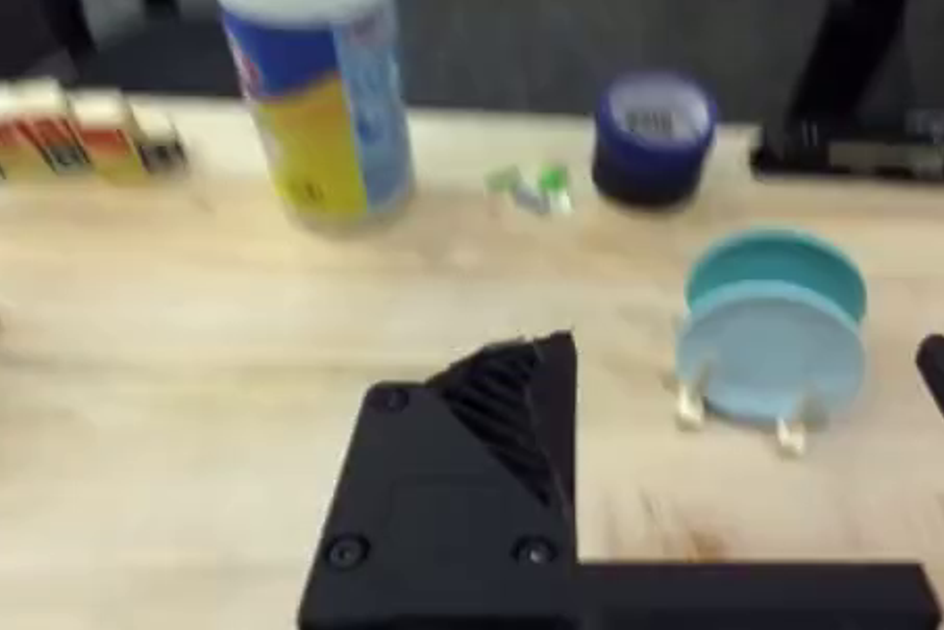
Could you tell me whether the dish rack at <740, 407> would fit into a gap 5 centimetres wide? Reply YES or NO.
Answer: NO.
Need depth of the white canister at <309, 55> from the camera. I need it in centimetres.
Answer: Approx. 46 centimetres.
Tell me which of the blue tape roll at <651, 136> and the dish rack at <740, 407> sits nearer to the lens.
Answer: The dish rack.
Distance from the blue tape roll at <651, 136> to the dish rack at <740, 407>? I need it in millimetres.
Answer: Approx. 218 millimetres.
